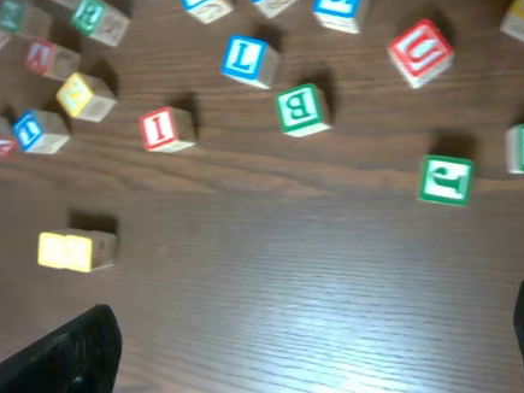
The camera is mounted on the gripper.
With the blue-lettered cube at (340,6) as the reference, the white blue-L cube at (40,132) lies to the left in the picture.
best vertical move in the frame to get closer to the blue-lettered cube at (340,6): up
compared to the green-lettered cube at (447,171), the white blue-L cube at (40,132) is more to the left in this shot.
